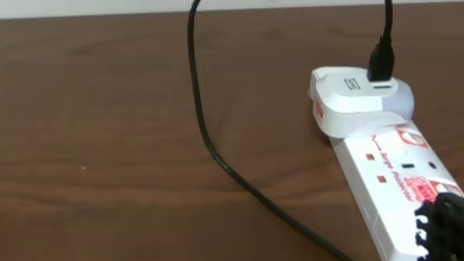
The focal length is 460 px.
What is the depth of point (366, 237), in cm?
28.5
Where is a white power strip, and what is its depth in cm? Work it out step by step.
Position in the image: (394, 170)
Edges: (363, 213), (450, 176)
Size in pixels = √((450 − 363)² + (213 − 176)²) = 95 px
Actual size ≈ 6.1 cm
Depth = focal length × actual size / size in pixels = 460 × 6.1 / 95 = 29.5 cm
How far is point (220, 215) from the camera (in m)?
0.308
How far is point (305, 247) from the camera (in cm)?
28.2
